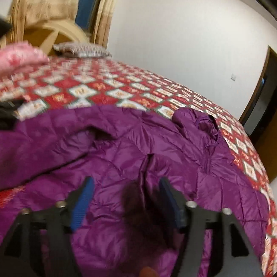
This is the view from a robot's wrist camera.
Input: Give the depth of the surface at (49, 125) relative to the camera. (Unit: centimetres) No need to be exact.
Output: Around 21 centimetres.
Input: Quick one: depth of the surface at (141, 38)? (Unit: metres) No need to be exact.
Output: I'd estimate 1.55 metres.
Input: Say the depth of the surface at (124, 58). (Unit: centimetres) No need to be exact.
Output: Roughly 181 centimetres.
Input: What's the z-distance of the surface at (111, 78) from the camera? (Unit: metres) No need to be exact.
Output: It's about 0.62 metres away.
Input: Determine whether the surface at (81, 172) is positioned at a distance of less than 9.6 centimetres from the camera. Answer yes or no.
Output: No.
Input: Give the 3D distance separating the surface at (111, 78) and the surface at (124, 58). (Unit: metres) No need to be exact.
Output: I get 1.53 metres.
